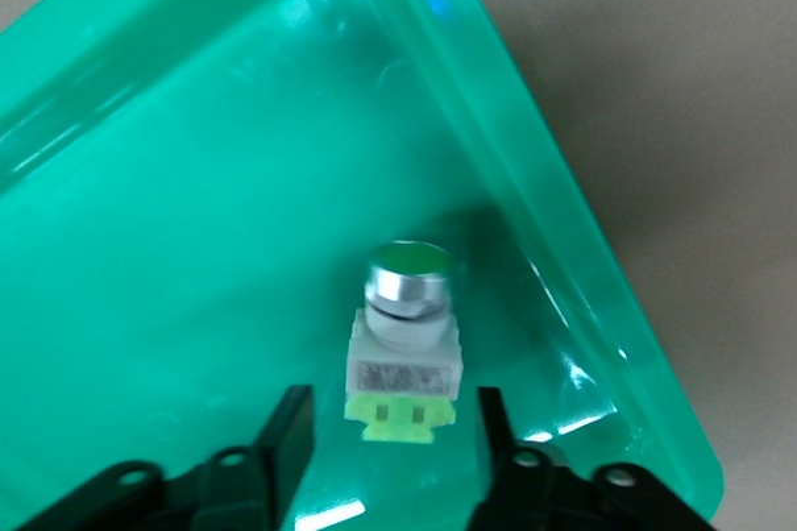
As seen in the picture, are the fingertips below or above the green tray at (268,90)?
below

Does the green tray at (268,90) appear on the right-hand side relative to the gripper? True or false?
false

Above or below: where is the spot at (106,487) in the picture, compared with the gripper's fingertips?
below

